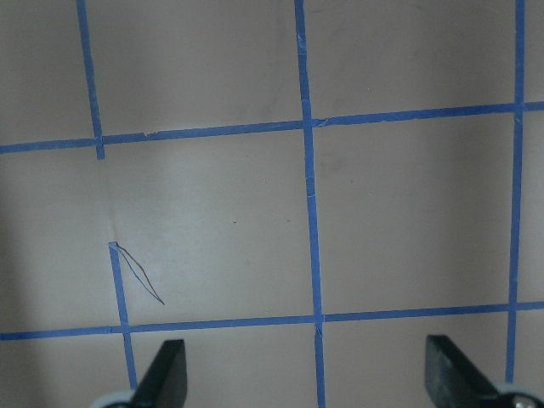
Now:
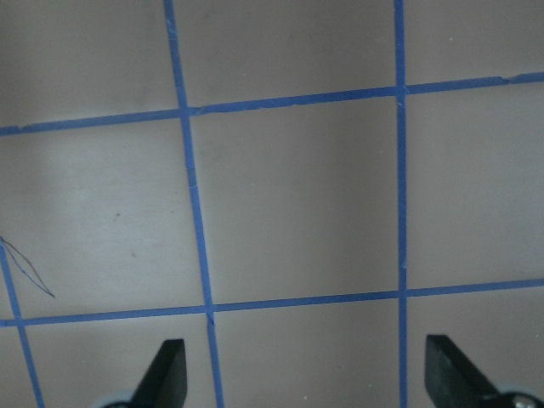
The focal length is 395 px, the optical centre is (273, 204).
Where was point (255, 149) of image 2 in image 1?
[374, 160]
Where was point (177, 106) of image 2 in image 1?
[301, 118]
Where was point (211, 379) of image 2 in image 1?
[313, 392]
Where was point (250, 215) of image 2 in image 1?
[365, 225]
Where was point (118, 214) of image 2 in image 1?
[235, 222]
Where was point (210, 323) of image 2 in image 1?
[318, 333]
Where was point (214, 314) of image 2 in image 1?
[323, 324]
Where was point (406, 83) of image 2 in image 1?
[524, 100]
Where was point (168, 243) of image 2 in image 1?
[282, 251]
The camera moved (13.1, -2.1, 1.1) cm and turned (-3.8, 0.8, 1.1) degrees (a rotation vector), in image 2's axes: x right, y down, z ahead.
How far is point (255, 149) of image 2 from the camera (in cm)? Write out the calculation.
In image 1: (374, 160)
Lens distortion: small
Without the rotation = (374, 160) rotated by (3.8, -0.8, -1.1) degrees = (368, 132)
Disparity in x = 368 - 255 = 113 px
Pixels from centre = 368 - 273 = 95 px
Depth = (focal length · move right - pixels from centre · move ahead) / disparity = (395 · 13.1 - 95 · 1.1) / 113 = (5174.5 - 104.5) / 113 = 5070 / 113 = 44.9 cm
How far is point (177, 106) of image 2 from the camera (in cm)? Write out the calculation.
In image 1: (301, 118)
Lens distortion: small
Without the rotation = (301, 118) rotated by (3.8, -0.8, -1.1) degrees = (294, 90)
Disparity in x = 294 - 177 = 117 px
Pixels from centre = 294 - 273 = 21 px
Depth = (focal length · move right - pixels from centre · move ahead) / disparity = (395 · 13.1 - 21 · 1.1) / 117 = (5174.5 - 23.1) / 117 = 5151.4 / 117 = 44.0 cm
